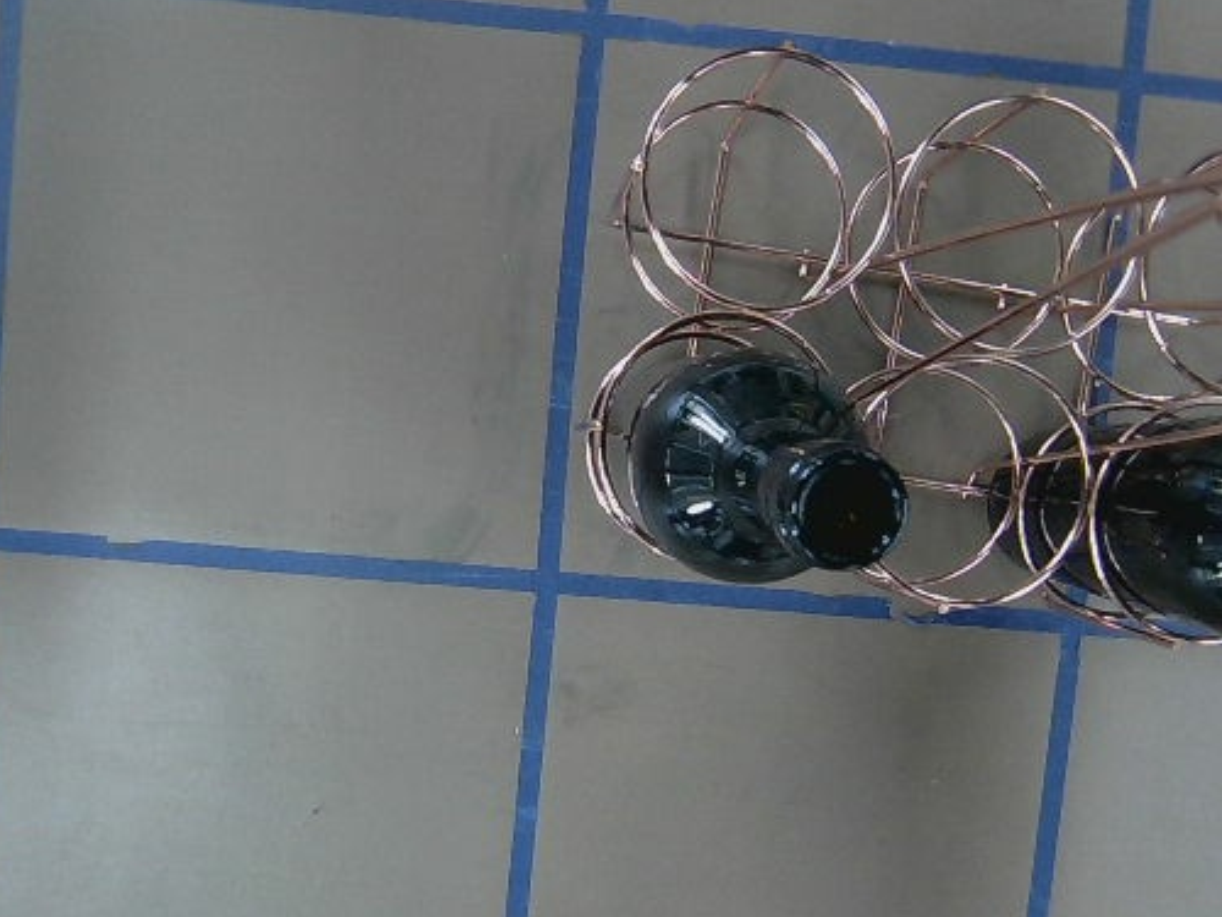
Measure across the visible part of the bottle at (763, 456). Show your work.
Physical size ≈ 6.8 cm
Edge pixels: (748, 350), (782, 578)
Apparent size = √((782 - 748)² + (578 - 350)²) = 231 px
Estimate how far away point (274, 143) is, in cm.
47.0
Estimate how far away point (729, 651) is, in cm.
49.9
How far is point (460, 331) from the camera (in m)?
0.48
